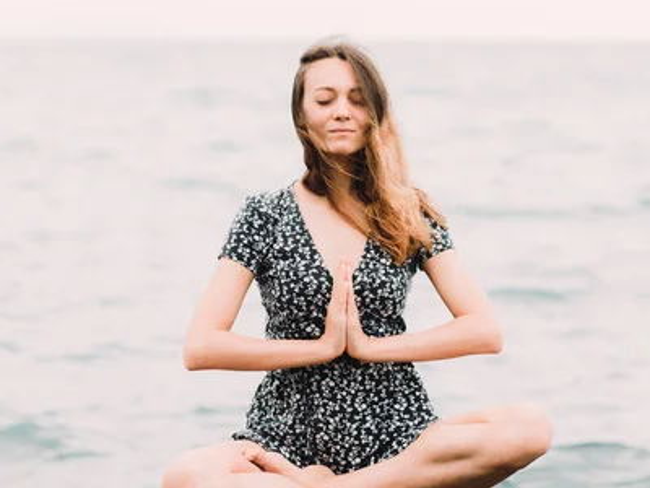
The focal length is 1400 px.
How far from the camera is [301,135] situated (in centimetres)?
509

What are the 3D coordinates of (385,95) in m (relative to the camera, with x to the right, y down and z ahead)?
(0.22, -0.54, 5.06)

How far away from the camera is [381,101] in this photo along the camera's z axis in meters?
5.04

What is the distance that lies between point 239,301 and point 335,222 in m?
0.46

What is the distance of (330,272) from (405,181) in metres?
0.47

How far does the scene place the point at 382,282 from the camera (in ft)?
16.2

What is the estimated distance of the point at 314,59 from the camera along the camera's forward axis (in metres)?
5.07

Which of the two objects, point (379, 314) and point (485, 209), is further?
point (485, 209)

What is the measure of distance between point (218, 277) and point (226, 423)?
576 centimetres

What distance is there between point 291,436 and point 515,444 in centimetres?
81

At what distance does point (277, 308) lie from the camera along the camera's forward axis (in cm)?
498

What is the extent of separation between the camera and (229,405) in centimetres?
1093

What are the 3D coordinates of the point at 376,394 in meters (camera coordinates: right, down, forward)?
(0.18, 0.53, 4.92)

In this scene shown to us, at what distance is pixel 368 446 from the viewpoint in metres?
4.87

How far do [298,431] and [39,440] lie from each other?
5966 mm

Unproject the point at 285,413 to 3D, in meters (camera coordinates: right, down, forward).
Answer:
(-0.14, 0.60, 4.95)

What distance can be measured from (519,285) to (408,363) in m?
11.7

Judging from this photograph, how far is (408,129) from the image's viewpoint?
3853cm

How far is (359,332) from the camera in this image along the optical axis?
15.6 feet

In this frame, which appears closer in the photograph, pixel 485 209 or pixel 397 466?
pixel 397 466

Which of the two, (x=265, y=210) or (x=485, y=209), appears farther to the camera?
(x=485, y=209)
